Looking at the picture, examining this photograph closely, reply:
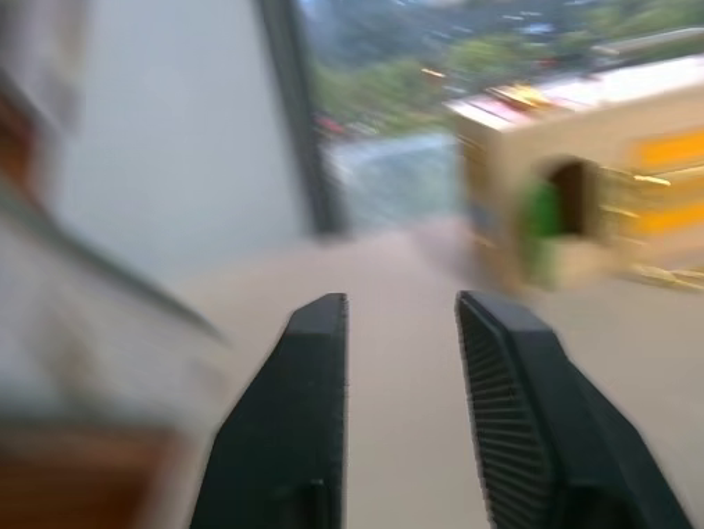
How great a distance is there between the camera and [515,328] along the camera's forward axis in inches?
3.06

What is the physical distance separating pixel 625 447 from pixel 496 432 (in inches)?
0.73

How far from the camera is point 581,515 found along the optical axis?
61 millimetres

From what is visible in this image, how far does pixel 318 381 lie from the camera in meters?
0.072

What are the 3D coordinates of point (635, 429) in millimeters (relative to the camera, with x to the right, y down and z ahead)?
(34, 20, 65)

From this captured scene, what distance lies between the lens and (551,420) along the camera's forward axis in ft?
0.212

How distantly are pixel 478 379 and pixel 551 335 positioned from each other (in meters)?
0.014

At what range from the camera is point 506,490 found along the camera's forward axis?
7.3 centimetres

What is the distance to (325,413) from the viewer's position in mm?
69

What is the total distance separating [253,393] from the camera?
0.069 m

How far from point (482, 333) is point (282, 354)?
0.100 feet

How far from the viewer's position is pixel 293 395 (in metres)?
0.068

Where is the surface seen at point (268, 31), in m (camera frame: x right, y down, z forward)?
(-0.106, -0.299, 0.700)

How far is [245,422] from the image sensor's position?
0.065 meters

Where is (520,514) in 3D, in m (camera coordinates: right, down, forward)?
(0.021, 0.031, 0.068)

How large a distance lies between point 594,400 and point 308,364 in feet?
0.120

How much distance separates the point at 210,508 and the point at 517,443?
3.9cm
